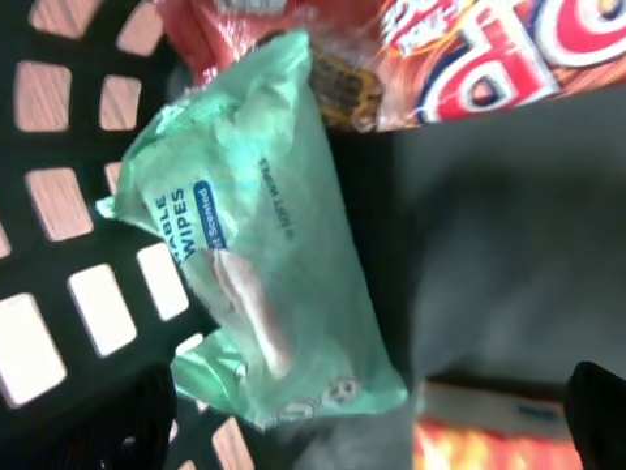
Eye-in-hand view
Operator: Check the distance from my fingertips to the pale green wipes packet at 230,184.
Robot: Roughly 6.4 centimeters
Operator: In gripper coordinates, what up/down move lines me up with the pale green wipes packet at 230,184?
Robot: Up 3.4 centimeters
